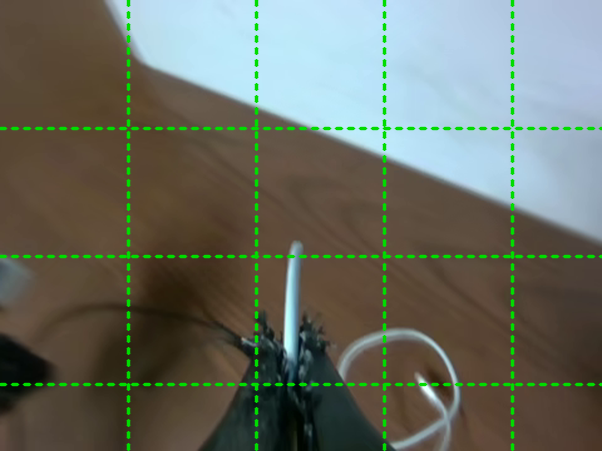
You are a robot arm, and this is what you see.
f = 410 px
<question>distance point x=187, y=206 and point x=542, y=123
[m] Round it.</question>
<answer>about 0.44 m</answer>
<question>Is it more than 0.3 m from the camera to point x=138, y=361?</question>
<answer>yes</answer>
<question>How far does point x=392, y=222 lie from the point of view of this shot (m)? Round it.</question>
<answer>about 0.50 m</answer>
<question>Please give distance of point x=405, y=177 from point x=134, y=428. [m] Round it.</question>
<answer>about 0.43 m</answer>
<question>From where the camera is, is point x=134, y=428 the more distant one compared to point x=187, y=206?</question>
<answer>no</answer>
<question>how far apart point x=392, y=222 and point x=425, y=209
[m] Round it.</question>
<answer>about 0.04 m</answer>
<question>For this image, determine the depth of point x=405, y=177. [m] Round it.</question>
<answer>about 0.54 m</answer>
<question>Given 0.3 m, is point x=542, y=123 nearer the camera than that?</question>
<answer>no</answer>
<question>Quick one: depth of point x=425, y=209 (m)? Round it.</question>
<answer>about 0.50 m</answer>
